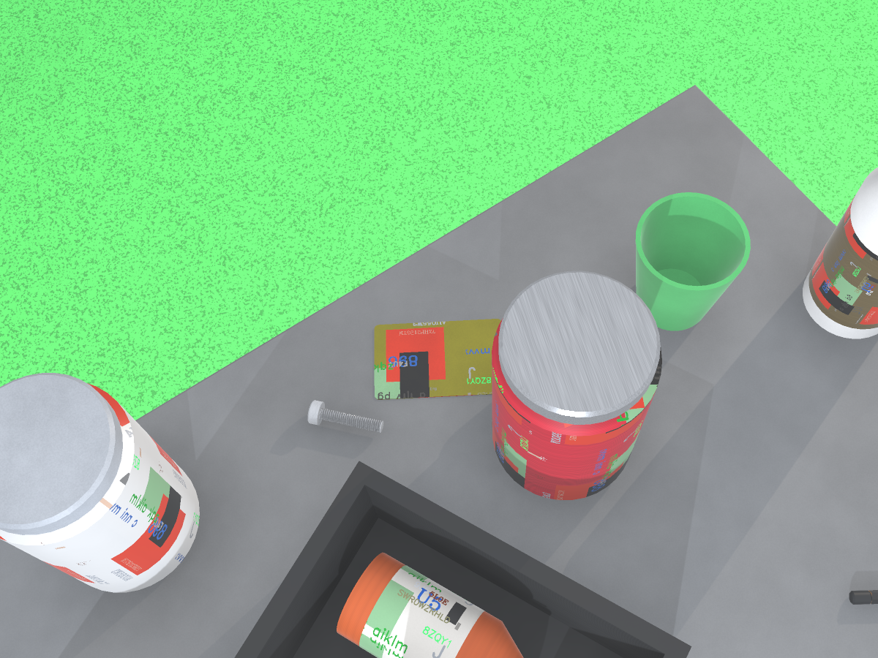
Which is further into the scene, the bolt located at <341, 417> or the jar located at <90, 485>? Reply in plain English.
When the bolt located at <341, 417> and the jar located at <90, 485> are compared by camera distance, the farther is the bolt.
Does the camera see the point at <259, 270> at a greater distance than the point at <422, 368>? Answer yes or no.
Yes
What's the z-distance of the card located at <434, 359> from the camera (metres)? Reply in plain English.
The card located at <434, 359> is at a depth of 0.662 m.
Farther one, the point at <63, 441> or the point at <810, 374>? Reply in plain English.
Comparing the point at <63, 441> with the point at <810, 374>, the object at greater depth is the point at <810, 374>.
